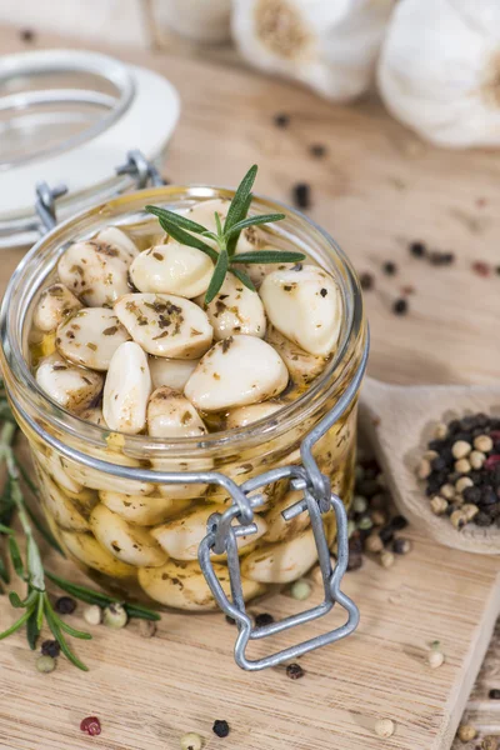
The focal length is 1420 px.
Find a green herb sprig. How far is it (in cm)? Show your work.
Location: (226, 236)
Edges: (146, 210), (304, 255)
Span in pixels = √((304 − 146)² + (255 − 210)²) = 164 px
Real span ≈ 3.8 cm
Depth = focal length × real span ÷ span in pixels = 1420 × 3.8 ÷ 164 = 32.9 cm
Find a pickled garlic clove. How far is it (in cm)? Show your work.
Location: (189, 585)
Edges: (139, 581), (264, 590)
Span in pixels = √((264 − 139)² + (590 − 581)²) = 125 px
Real span ≈ 3.0 cm
Depth = focal length × real span ÷ span in pixels = 1420 × 3.0 ÷ 125 = 34.1 cm
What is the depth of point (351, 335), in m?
0.332
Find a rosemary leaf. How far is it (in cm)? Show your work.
Location: (268, 256)
Edges: (231, 258), (304, 256)
Span in pixels = √((304 − 231)² + (258 − 256)²) = 73 px
Real span ≈ 1.7 cm
Depth = focal length × real span ÷ span in pixels = 1420 × 1.7 ÷ 73 = 33.1 cm
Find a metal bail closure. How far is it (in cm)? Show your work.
Location: (236, 605)
Edges: (246, 498), (309, 650)
Span in pixels = √((309 − 246)² + (650 − 498)²) = 165 px
Real span ≈ 3.7 cm
Depth = focal length × real span ÷ span in pixels = 1420 × 3.7 ÷ 165 = 31.8 cm
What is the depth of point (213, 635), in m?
0.356
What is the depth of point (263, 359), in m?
0.318
